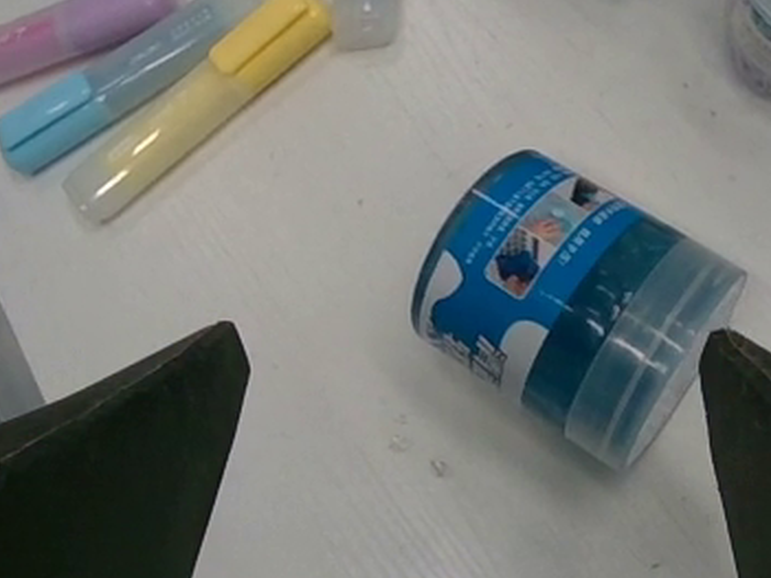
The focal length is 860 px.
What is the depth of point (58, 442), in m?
0.09
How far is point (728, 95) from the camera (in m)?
0.29
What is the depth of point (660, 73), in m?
0.29
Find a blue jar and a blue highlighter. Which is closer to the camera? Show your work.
Blue jar: pixel (554, 286), depth ≈ 21.2 cm
Blue highlighter: pixel (95, 97), depth ≈ 32.5 cm
Comparison: 21.2 < 32.5
Closer to the camera: blue jar
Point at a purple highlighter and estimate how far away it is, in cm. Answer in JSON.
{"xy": [104, 16], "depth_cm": 33.3}
